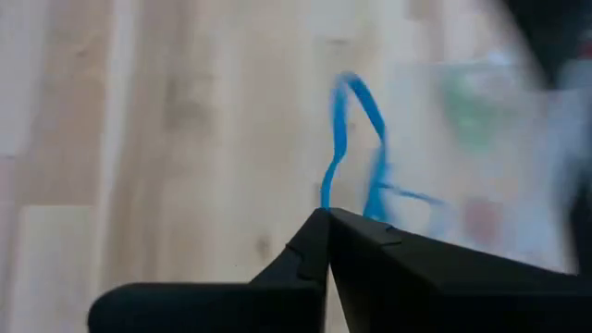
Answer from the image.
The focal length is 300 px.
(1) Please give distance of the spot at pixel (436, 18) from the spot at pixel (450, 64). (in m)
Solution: I'd say 0.061 m.
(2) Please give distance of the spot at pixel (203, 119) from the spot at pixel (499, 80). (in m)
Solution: I'd say 0.380 m.
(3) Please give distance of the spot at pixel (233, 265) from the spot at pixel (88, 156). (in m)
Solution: I'd say 0.138 m.
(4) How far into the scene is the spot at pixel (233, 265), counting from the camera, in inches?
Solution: The depth is 9.6 in.
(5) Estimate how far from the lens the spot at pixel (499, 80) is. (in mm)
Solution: I'd estimate 391 mm.
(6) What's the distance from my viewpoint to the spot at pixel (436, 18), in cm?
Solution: Its depth is about 37.2 cm.
